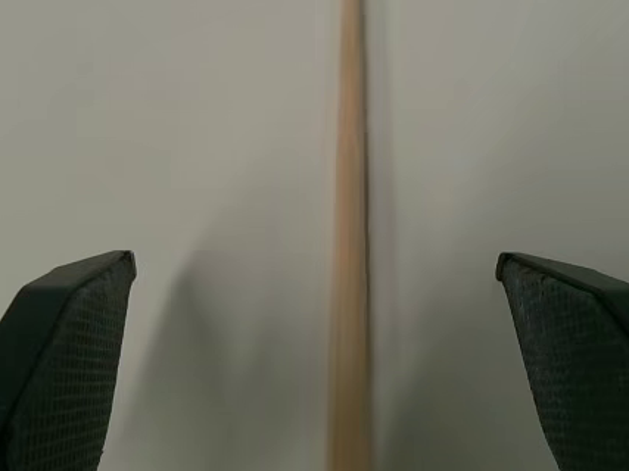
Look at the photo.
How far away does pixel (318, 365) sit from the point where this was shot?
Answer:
About 11.6 cm
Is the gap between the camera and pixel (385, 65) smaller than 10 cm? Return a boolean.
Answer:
False
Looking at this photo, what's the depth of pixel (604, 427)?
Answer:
About 7.6 cm
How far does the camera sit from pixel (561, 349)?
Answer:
About 8.6 cm
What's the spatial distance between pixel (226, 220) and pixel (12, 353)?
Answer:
About 7.3 cm
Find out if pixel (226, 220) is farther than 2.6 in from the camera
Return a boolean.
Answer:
True
